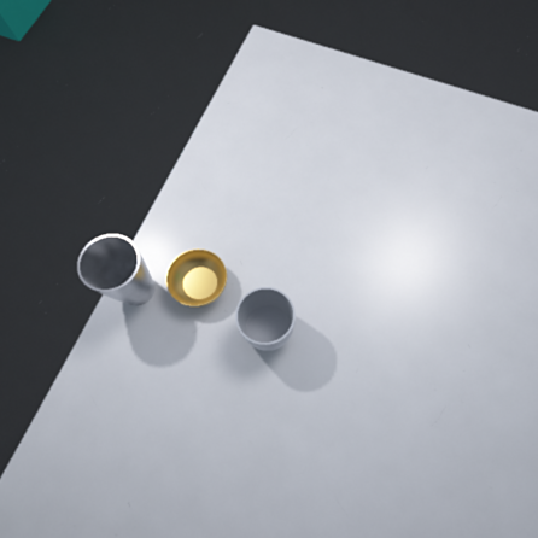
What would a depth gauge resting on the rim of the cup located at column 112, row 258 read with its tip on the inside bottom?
9.7 cm
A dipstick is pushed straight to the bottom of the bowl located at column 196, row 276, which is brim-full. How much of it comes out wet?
2.6 cm
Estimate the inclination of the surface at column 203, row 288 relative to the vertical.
90°
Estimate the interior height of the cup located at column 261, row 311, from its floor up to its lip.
6.2 cm
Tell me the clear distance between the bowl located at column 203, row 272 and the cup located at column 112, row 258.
1.8 cm
